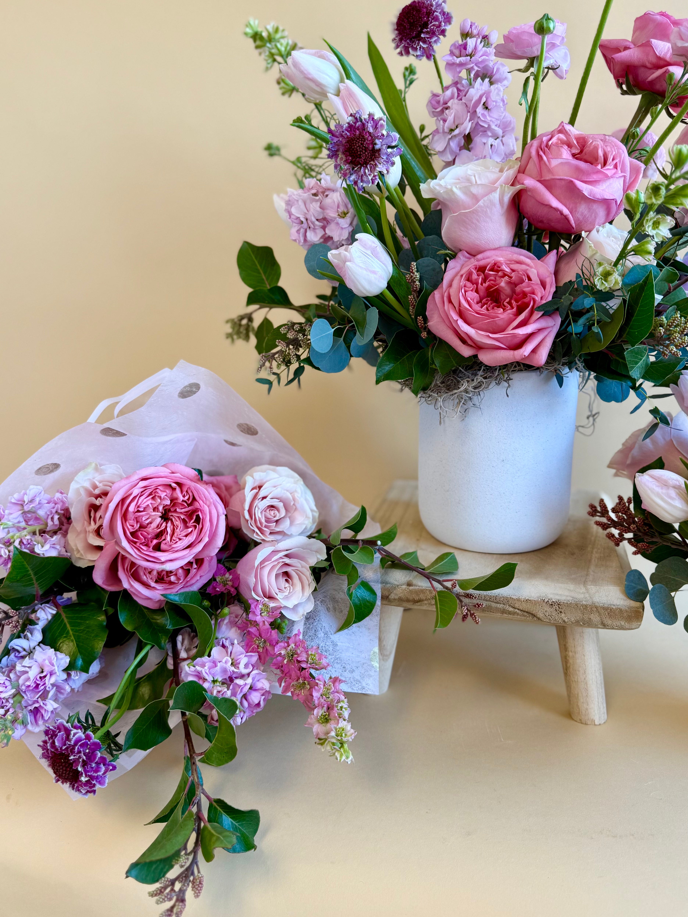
The speckled white vase near (501, 466) width? No need to be exact.
0.15 meters
What width must the gripper clear to close on the purple scabiosa flower near (362, 149)? No need to be exact.
0.05 meters
Judging by the image, how wide do you think the wooden stool is? No need to be exact.
0.23 meters
Please compare the speckled white vase near (501, 466) and the purple scabiosa flower near (362, 149) and say which is nearer to the camera.
The purple scabiosa flower
For a two-finger grasp, how wide is the wooden stool leg near (582, 674)? No need to be exact.
0.03 meters
What distance separates the wooden stool from the camera? No need to be exact.
0.65 meters
